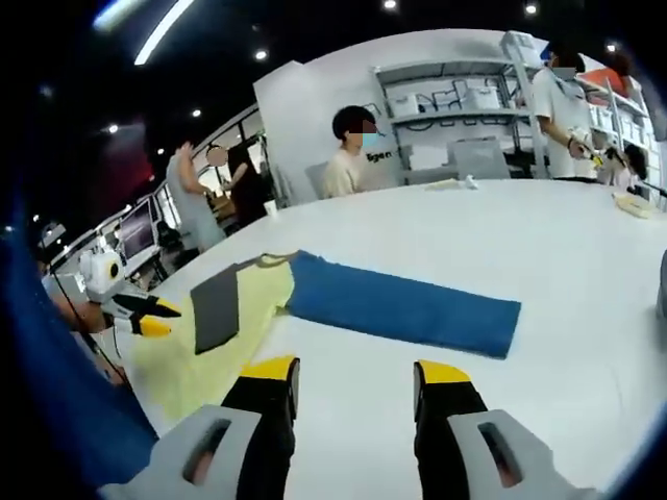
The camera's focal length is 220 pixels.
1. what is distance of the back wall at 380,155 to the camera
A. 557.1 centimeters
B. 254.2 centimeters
B
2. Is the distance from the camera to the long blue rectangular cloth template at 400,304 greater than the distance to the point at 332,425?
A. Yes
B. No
A
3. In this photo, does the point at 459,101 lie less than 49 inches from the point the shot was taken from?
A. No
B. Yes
A
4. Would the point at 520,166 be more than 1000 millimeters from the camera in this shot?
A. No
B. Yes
B
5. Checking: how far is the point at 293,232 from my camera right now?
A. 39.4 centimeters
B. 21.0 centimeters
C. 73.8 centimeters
C
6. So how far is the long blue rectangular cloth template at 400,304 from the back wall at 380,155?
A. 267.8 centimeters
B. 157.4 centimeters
A
